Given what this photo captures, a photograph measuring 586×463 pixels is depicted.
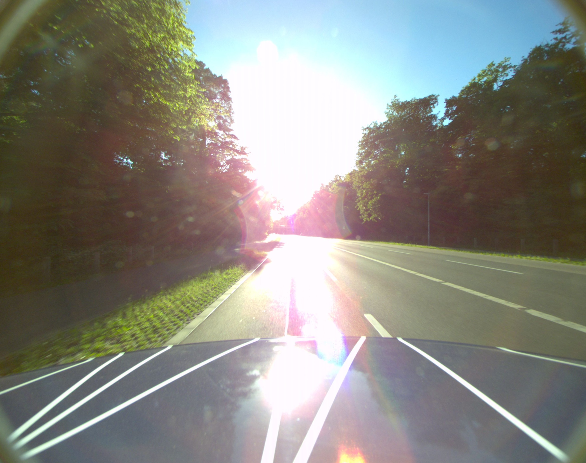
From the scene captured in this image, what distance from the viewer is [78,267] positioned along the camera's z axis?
7.87 metres

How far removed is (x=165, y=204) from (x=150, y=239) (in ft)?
8.31

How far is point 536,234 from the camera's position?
1351 centimetres

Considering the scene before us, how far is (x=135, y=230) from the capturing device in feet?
38.5

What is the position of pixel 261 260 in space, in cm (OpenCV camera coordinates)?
(-200, 167, 1271)

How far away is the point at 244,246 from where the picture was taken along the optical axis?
2615 cm

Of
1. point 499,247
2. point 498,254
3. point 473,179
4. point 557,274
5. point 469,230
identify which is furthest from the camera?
point 469,230

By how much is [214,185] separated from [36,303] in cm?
1451

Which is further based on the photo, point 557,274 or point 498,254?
point 498,254

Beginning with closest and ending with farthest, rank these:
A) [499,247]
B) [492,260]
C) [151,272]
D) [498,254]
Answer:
1. [151,272]
2. [492,260]
3. [498,254]
4. [499,247]

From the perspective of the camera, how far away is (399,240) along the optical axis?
3017cm

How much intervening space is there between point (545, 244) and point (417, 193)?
15.6 m

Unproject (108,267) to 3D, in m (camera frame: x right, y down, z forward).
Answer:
(-8.72, 1.57, 9.68)

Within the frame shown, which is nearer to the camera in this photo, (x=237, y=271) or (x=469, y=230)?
(x=237, y=271)

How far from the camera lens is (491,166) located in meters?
19.4

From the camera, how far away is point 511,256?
37.2 feet

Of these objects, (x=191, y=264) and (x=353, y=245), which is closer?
(x=191, y=264)

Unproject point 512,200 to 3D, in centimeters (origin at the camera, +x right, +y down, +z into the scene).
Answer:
(1802, -274, 1701)

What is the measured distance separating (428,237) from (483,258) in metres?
15.1

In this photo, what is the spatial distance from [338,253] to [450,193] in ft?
38.9

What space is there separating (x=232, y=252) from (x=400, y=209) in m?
21.3

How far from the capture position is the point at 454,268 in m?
8.35

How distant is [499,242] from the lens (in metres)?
15.2
